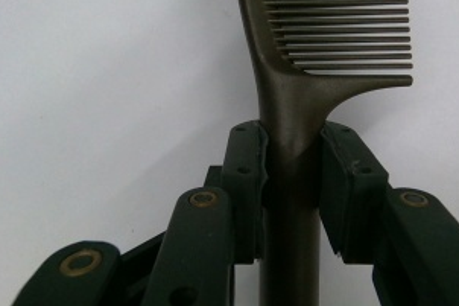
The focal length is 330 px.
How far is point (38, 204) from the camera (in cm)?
12.8
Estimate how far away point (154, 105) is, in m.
0.129
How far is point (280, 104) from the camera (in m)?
0.093
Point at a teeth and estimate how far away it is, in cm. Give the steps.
Position in the image: (338, 11)
Edges: (269, 20), (408, 20)
Size in the image = 408 - 269 = 139 px
Physical size ≈ 4.2 cm
Distance from the camera = focal length * physical size / size in the image = 330 * 4.2 / 139 = 10.0 cm
